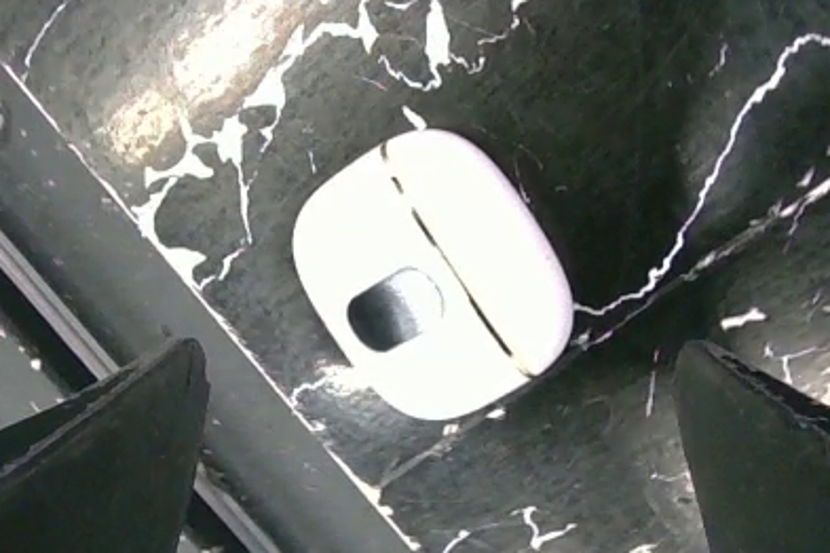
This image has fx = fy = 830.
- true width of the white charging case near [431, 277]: 4.5 cm
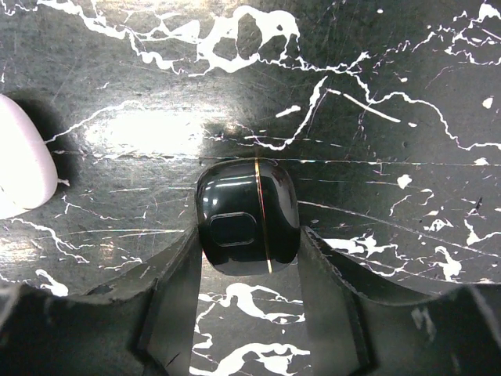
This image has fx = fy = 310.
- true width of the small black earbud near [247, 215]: 4.2 cm
